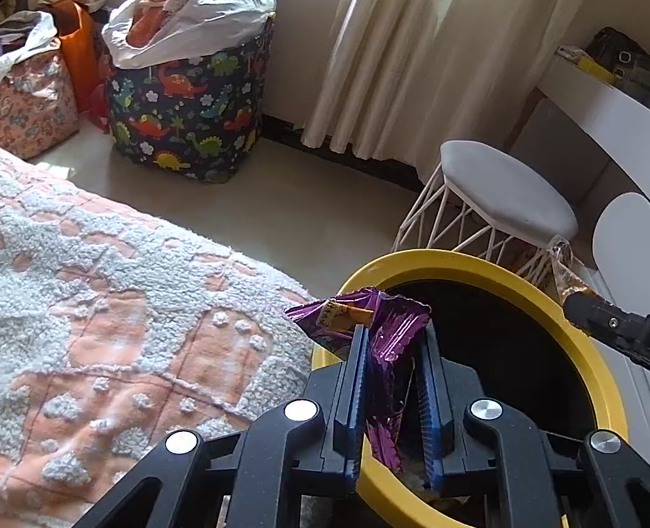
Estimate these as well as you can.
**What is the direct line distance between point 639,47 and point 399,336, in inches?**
54.5

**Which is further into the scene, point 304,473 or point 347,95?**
point 347,95

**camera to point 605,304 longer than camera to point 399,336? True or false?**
True

